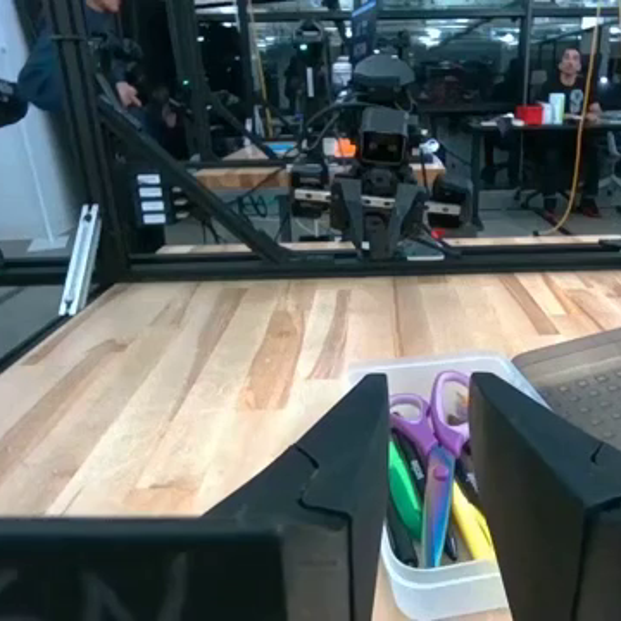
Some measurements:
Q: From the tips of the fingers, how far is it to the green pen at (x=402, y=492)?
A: 266 mm, roughly.
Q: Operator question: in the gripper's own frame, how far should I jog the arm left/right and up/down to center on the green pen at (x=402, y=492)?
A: Shift 4 mm to the left and 178 mm down.
